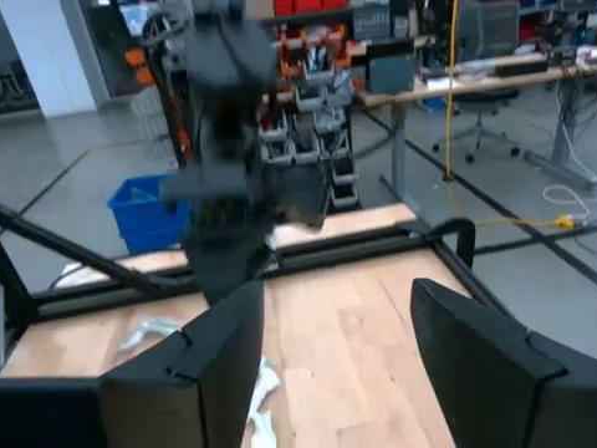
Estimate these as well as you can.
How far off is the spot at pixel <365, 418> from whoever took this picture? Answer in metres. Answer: 0.458 m or so.
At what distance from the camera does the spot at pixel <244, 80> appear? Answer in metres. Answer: I'd say 0.273 m.
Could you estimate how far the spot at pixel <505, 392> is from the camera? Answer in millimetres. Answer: It's 65 mm away.
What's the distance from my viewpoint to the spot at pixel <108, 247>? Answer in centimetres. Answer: The camera is 259.1 cm from the spot at pixel <108, 247>.
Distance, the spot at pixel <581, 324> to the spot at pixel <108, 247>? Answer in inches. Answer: Just about 101.6 in.
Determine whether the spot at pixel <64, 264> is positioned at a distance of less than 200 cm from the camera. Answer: No.
